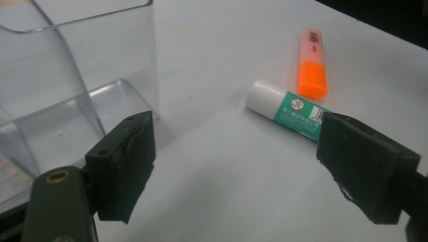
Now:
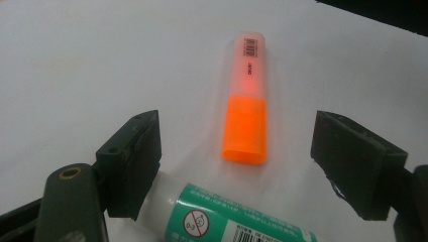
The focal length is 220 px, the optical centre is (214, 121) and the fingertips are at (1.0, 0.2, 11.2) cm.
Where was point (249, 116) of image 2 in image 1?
[315, 71]
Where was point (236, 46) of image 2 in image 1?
[303, 36]
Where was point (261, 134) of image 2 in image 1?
[324, 81]
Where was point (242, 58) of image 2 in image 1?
[309, 42]
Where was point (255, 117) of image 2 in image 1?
[319, 72]
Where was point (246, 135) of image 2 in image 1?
[314, 80]
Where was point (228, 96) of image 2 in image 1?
[300, 61]
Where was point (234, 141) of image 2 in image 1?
[307, 81]
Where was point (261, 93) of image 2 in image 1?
[322, 62]
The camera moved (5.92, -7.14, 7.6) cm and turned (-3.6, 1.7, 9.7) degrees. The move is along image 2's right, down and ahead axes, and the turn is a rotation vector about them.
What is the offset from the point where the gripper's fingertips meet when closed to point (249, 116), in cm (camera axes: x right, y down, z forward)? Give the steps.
Same point in image 1: (315, 71)
Lens distortion: small
With the camera's turn undone = (315, 71) rotated by (3.6, -1.7, -9.7) degrees = (298, 41)
Shift in y = 41 - 116 = -75 px
Pixels from centre = 41 - 121 = -80 px
Depth = (focal length * move down - pixels from centre * move ahead) / shift = (220 * (-7.14) - (-80) * 7.6) / (-75) = (-1570.8 - (-608)) / (-75) = -962.8 / (-75) = 12.8 cm
Right of the camera = (x - centre x) * depth / focal length = (249 - 214) * 12.8 / 220 = 2.0 cm
Down from the camera = (y - centre y) * depth / focal length = (116 - 121) * 12.8 / 220 = -0.3 cm
From the fingertips = (right, down, depth) - fingertips = (2.0, -0.3, 12.8) - (1.0, 0.2, 11.2) = (1.0, -0.5, 1.6) cm
Would the fingertips close on that exact spot? no
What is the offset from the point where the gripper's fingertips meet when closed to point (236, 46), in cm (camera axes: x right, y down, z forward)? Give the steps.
Same point in image 1: (303, 36)
Lens distortion: small
With the camera's turn undone = (303, 36) rotated by (3.6, -1.7, -9.7) degrees = (281, 7)
Shift in x = 281 - 236 = 45 px
Pixels from centre = 281 - 214 = 67 px
Depth = (focal length * move right - pixels from centre * move ahead) / shift = (220 * 5.92 - 67 * 7.6) / 45 = (1302.4 - 509.2) / 45 = 793.2 / 45 = 17.6 cm
Right of the camera = (x - centre x) * depth / focal length = (236 - 214) * 17.6 / 220 = 1.8 cm
Down from the camera = (y - centre y) * depth / focal length = (46 - 121) * 17.6 / 220 = -6.0 cm
From the fingertips = (right, down, depth) - fingertips = (1.8, -6.0, 17.6) - (1.0, 0.2, 11.2) = (0.8, -6.2, 6.4) cm
Would the fingertips close on that exact spot? no
